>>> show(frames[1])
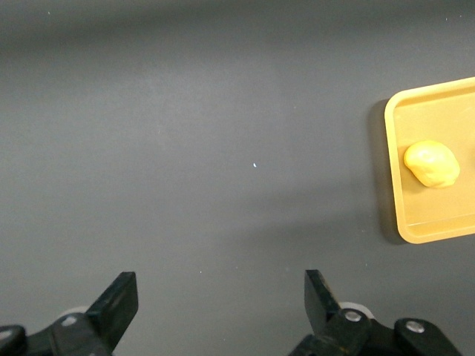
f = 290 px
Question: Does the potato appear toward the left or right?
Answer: right

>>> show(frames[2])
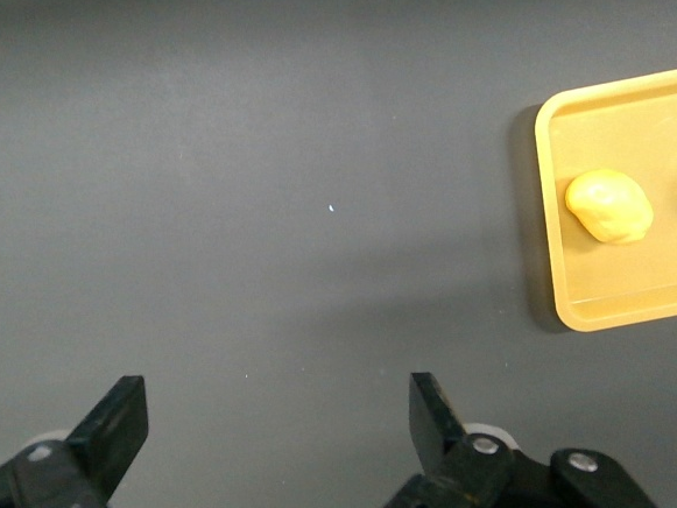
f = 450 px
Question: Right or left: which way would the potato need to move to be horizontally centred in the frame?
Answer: left

